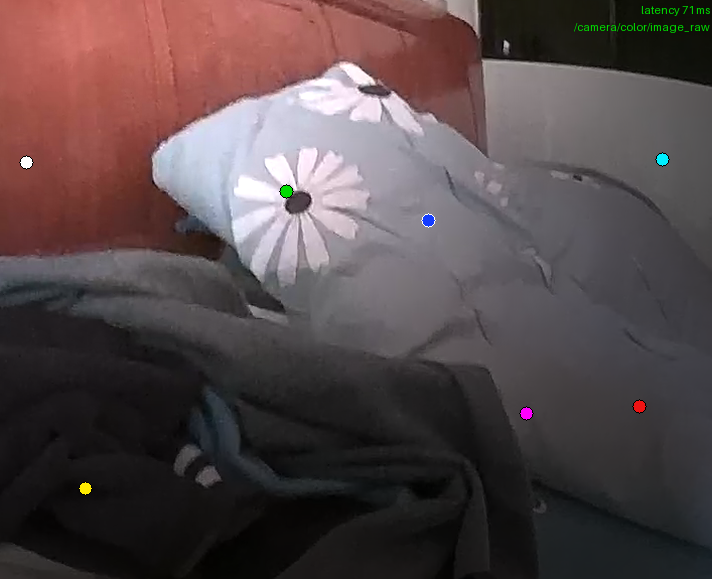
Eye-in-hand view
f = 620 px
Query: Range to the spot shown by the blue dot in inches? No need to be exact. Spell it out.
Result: twenty-seven inches
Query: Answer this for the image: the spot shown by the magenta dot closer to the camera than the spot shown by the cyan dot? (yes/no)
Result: yes
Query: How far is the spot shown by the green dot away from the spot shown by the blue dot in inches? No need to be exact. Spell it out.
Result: six inches
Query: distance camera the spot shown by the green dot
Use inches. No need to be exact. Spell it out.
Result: twenty-four inches
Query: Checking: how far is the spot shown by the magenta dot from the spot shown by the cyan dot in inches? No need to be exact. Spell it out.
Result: fifty-two inches
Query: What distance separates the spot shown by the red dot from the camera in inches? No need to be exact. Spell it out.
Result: twenty inches
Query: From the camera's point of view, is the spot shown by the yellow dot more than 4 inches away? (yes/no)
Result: yes
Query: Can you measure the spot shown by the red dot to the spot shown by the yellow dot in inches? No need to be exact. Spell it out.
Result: nineteen inches
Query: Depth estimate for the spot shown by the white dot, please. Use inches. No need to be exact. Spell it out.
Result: twenty-three inches
